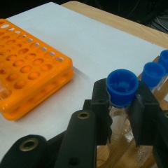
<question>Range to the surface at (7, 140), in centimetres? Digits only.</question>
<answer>22.2</answer>
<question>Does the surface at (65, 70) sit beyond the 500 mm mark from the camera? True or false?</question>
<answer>False</answer>
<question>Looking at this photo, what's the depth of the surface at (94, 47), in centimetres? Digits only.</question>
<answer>34.8</answer>
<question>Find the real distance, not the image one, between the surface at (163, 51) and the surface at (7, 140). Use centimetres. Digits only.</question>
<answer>22.5</answer>
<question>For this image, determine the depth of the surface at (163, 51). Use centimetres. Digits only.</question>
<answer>12.1</answer>
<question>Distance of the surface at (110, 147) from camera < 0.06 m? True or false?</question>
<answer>False</answer>
